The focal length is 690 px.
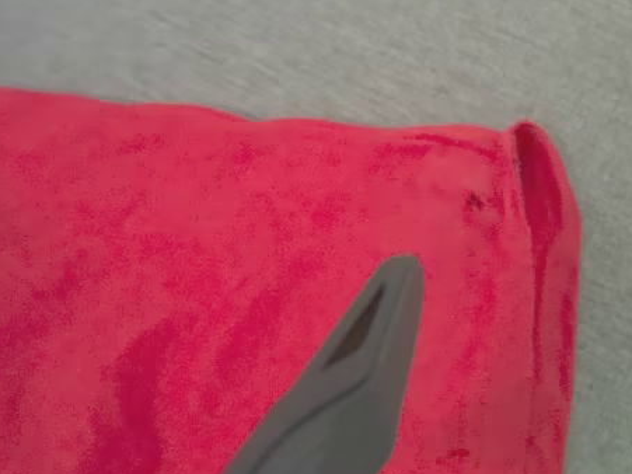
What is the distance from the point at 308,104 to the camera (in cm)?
24.2

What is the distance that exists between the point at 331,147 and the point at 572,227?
82 mm

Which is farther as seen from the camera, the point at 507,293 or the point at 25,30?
the point at 25,30

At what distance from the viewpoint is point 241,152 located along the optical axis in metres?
0.24

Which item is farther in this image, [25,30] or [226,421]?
[25,30]

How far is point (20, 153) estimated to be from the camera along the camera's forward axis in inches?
9.82

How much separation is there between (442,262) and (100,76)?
0.445 feet

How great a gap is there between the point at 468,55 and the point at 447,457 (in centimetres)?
13.1

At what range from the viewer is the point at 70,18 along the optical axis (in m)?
0.27

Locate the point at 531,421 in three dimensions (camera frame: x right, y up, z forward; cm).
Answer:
(6.0, -5.4, 19.7)

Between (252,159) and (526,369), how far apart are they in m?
0.11

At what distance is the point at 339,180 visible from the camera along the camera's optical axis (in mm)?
228

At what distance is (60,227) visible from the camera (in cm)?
23.8

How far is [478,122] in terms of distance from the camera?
0.742 ft

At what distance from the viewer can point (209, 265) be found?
227mm

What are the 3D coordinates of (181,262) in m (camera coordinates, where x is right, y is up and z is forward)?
(-0.038, -0.007, 0.229)

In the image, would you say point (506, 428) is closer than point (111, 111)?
Yes

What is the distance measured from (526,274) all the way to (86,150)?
0.470 feet

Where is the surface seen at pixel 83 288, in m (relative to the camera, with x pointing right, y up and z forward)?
(-0.064, -0.014, 0.231)

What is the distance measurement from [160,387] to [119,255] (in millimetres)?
41

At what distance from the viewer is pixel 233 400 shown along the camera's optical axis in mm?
214
